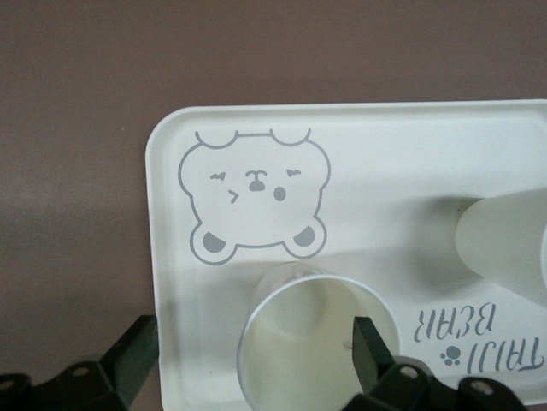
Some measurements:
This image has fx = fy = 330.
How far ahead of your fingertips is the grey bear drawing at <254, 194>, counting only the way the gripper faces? 2.7 in
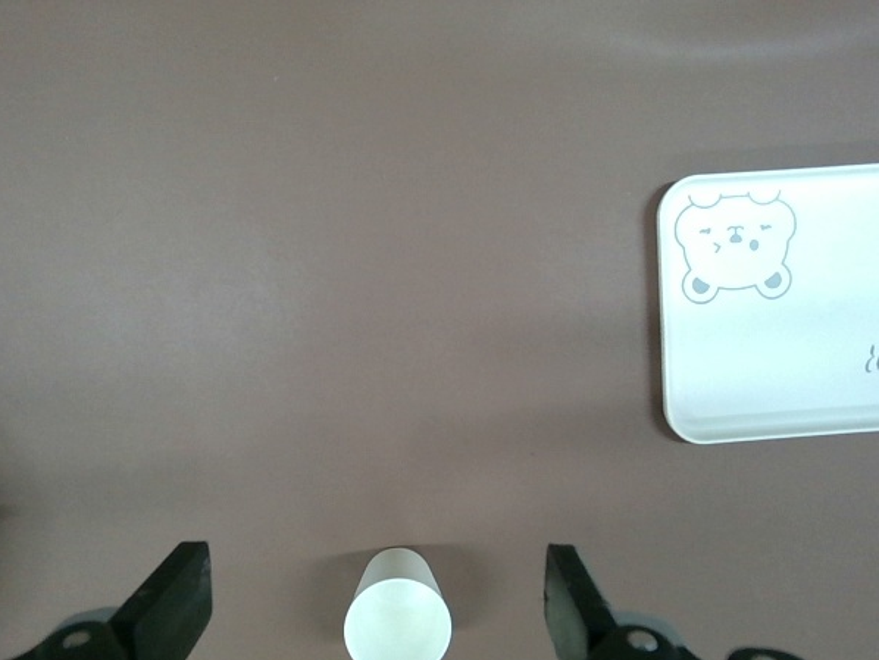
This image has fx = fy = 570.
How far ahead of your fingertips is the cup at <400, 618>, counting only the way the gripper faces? 9.3 in
